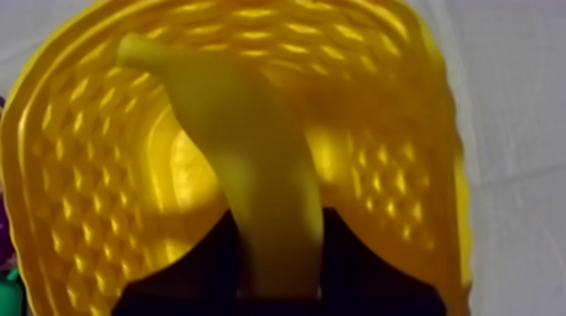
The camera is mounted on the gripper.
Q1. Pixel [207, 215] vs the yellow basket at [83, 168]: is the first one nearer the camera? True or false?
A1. false

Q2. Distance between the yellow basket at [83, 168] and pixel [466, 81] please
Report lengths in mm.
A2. 261 mm

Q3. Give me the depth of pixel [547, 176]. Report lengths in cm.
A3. 22.1 cm

